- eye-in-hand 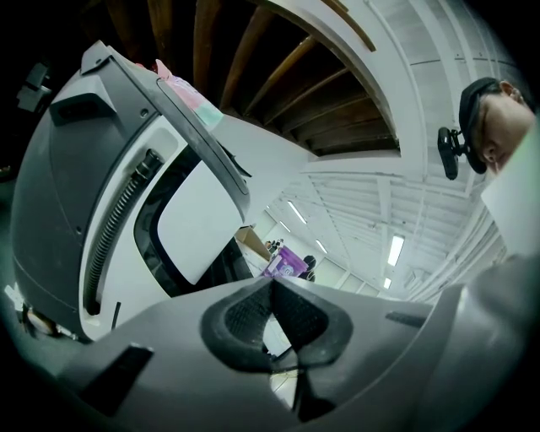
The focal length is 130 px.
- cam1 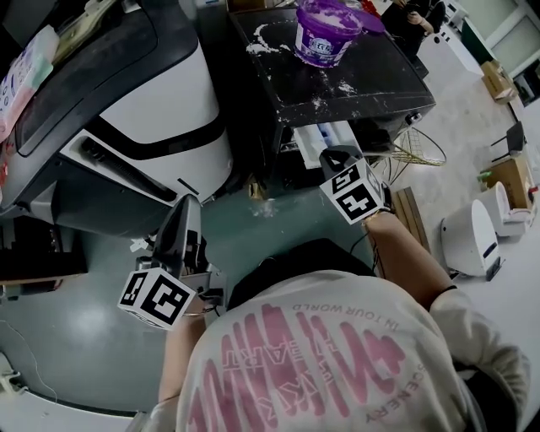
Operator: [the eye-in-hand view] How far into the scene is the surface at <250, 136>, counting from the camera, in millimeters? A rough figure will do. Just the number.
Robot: 1393
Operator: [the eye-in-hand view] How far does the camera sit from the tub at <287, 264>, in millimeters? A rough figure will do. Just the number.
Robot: 540
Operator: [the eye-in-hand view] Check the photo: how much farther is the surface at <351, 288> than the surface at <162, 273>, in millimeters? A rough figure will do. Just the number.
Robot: 4168
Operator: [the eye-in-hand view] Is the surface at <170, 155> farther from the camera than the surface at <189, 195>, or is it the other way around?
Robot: surface at <189, 195>
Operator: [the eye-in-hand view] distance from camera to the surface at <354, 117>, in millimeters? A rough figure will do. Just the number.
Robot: 850
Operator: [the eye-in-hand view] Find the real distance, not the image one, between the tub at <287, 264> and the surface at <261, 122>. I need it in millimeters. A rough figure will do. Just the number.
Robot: 1588
